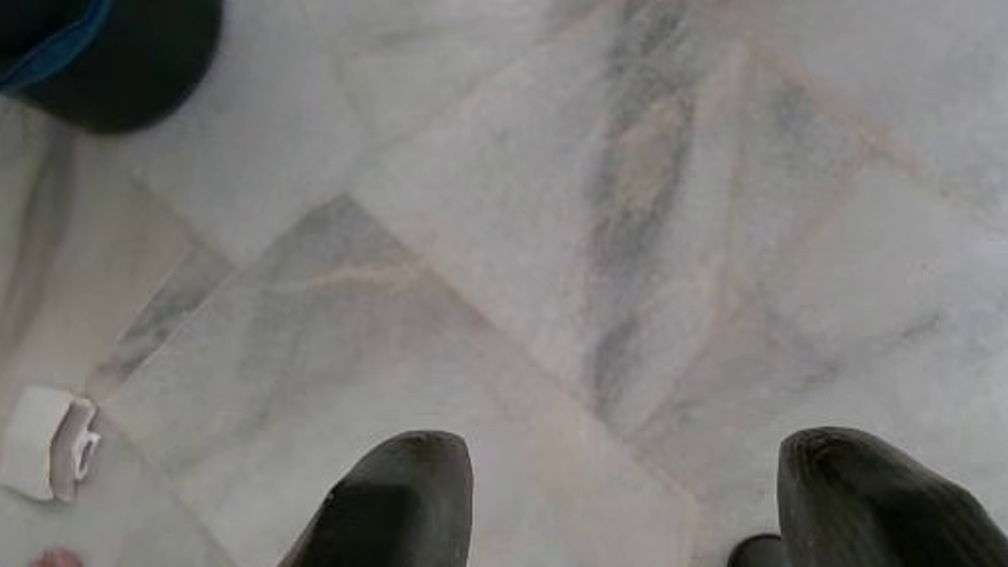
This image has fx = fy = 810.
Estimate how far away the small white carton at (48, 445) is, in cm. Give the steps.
Real span ~ 11.5 cm
Endpoints: (29, 499), (68, 391)
Span in pixels = sqrt((68 - 29)**2 + (499 - 391)**2) = 115 px
Depth = focal length * real span / span in pixels = 810 * 11.5 / 115 = 81.0 cm
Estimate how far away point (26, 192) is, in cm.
87.1
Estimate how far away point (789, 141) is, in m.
0.67
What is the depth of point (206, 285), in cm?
79.8
